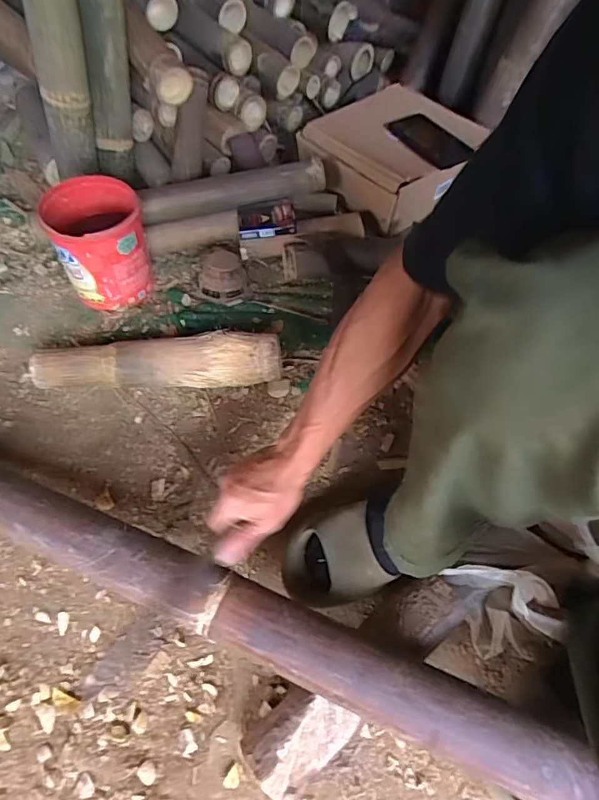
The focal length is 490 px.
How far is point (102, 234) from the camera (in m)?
0.72
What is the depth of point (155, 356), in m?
0.70
